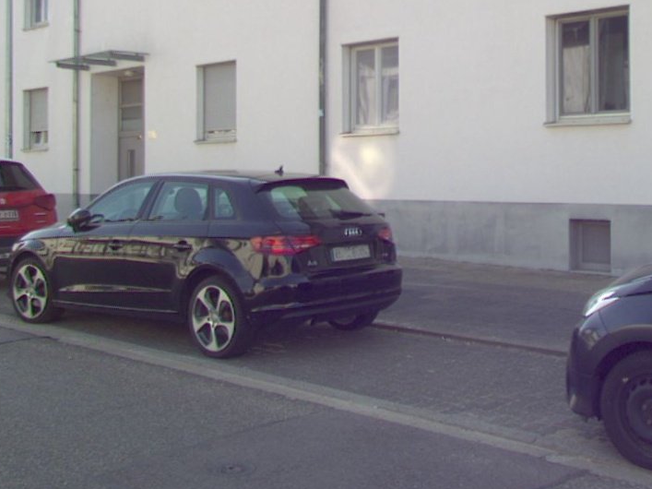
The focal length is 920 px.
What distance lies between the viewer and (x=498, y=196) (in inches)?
473

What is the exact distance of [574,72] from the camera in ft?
39.7

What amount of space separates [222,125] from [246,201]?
8201 millimetres

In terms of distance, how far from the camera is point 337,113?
46.5 feet

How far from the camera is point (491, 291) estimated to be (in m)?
9.66

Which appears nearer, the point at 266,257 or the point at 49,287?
the point at 266,257

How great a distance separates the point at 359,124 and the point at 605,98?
4259 millimetres

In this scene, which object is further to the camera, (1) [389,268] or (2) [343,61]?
(2) [343,61]

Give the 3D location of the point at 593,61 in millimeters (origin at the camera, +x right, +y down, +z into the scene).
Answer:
(3317, -2189, 10993)

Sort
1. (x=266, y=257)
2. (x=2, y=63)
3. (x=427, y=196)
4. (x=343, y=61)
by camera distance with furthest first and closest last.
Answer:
(x=2, y=63)
(x=343, y=61)
(x=427, y=196)
(x=266, y=257)

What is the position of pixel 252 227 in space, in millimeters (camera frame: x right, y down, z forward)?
(-538, -132, 6985)

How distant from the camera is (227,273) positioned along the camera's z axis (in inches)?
276

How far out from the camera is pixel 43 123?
21421 mm

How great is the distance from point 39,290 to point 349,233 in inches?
131

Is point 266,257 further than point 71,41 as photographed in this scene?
No

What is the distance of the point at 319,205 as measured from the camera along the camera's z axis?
24.2ft

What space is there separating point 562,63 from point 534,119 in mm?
785

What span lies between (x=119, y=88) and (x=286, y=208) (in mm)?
13871

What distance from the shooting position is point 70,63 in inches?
768

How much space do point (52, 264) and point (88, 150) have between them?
11544mm

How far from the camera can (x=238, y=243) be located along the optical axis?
704cm

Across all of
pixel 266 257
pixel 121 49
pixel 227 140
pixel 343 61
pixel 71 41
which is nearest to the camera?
pixel 266 257

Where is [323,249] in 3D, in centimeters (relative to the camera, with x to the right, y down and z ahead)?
(-1, 3, 714)
